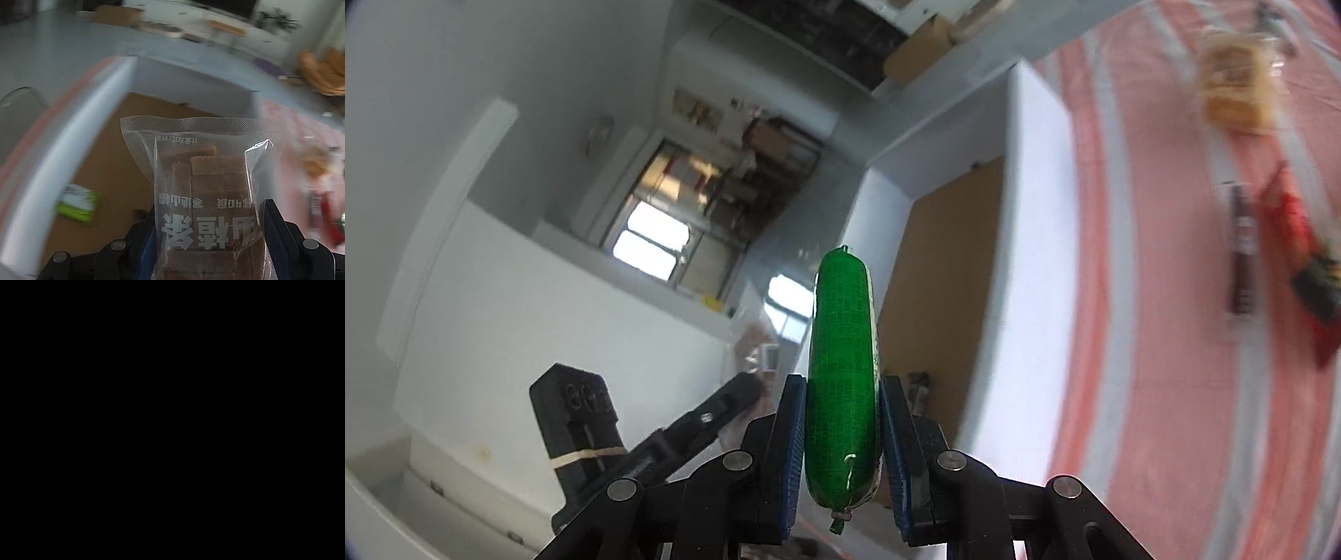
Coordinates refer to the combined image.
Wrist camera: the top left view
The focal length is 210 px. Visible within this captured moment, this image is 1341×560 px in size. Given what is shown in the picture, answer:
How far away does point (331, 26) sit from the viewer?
186.1 centimetres

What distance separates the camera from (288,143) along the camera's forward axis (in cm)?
50.8

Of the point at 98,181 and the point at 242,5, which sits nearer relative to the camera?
the point at 98,181

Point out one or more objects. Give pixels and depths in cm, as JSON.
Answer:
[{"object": "green packet", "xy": [78, 204], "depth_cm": 27.3}, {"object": "white box", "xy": [75, 135], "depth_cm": 28.8}]

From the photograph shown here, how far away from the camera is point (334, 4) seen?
5.747ft

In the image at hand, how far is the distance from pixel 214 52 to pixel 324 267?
99.11 inches

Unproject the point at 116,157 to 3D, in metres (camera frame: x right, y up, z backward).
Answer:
(-0.099, -0.030, -0.361)

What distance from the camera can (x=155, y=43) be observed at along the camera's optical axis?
2203mm

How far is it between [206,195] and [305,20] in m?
3.109

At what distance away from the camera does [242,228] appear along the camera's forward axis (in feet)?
0.333

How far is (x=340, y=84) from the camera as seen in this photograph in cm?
156.7

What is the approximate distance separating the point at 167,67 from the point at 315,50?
2.806 metres

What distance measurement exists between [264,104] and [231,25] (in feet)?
7.328

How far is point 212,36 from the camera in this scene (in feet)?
8.168

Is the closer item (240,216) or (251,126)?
(240,216)

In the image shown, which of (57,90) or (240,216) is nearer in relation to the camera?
(240,216)

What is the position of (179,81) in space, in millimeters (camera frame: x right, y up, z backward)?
(14, 135, -471)

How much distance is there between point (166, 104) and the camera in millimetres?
495
